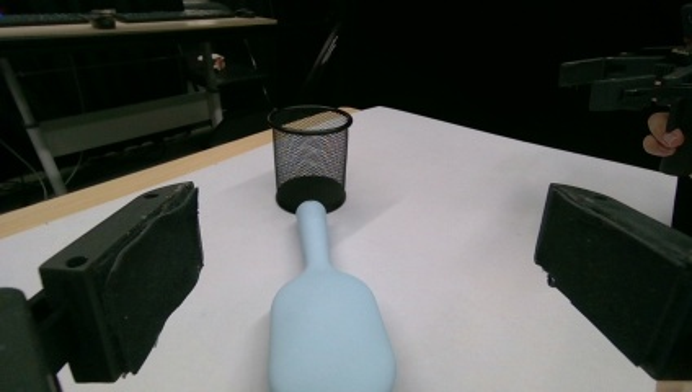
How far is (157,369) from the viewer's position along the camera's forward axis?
0.231 metres

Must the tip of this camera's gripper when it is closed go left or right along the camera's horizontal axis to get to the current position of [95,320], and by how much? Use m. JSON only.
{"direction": "left", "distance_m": 0.052}

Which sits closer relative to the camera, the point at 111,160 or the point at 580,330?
the point at 580,330

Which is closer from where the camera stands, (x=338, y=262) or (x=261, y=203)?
(x=338, y=262)

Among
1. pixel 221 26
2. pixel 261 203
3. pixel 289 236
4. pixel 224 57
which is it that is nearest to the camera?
pixel 289 236

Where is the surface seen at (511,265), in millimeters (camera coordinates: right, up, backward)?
(155, -64, -330)

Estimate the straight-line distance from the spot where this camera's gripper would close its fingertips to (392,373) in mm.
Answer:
128

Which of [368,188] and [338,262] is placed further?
[368,188]

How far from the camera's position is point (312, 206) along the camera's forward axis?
35.3cm

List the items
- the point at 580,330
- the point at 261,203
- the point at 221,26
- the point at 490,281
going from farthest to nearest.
1. the point at 221,26
2. the point at 261,203
3. the point at 490,281
4. the point at 580,330

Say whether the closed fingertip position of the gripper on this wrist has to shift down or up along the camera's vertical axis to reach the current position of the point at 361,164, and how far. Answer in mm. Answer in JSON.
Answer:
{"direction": "up", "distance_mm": 48}

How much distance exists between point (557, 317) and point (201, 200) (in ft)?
1.231

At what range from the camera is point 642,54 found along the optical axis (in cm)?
36.3

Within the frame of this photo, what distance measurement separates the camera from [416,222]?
385 millimetres

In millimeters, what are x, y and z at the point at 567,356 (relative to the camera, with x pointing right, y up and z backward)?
(156, -113, -247)

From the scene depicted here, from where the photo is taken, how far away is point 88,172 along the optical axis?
5.932 ft

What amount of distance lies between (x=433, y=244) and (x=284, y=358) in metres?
0.202

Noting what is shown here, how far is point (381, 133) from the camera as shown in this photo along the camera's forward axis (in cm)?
61.8

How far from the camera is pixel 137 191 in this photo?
1.532 feet

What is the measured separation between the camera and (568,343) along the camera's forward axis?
257 millimetres

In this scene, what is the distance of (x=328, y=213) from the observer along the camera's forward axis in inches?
15.65

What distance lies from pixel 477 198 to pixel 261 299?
284 millimetres

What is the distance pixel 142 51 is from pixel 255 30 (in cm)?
86.0

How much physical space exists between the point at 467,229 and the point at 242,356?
9.98 inches

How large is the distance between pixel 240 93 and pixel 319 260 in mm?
2277

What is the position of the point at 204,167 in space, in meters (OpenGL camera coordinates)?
(-0.213, 0.044, -0.535)

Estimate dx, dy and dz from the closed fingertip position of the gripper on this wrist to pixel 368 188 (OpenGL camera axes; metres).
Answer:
(0.018, 0.012, -0.337)
